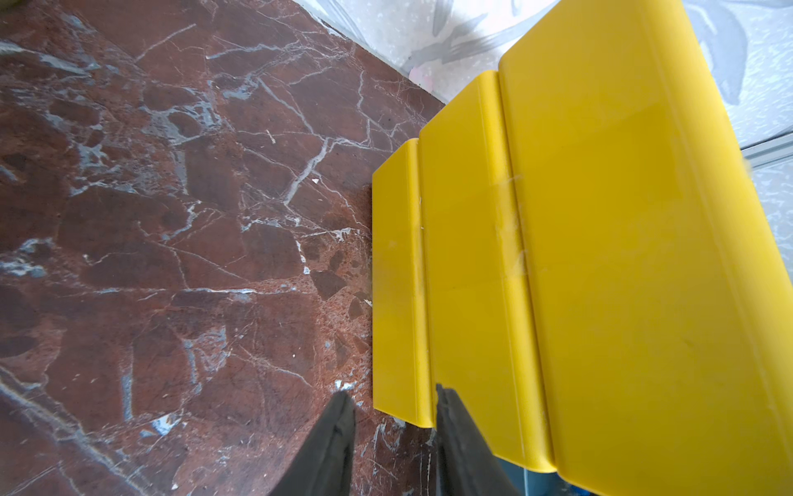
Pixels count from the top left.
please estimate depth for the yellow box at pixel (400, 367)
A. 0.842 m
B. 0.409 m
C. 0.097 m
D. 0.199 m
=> D
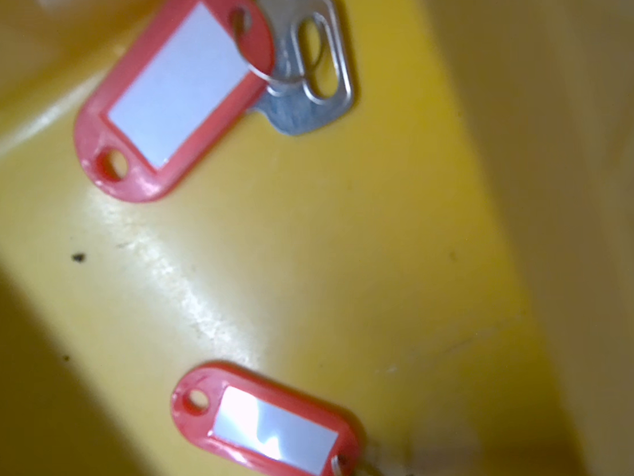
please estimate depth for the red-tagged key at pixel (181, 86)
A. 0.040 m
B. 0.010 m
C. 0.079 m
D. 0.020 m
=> C
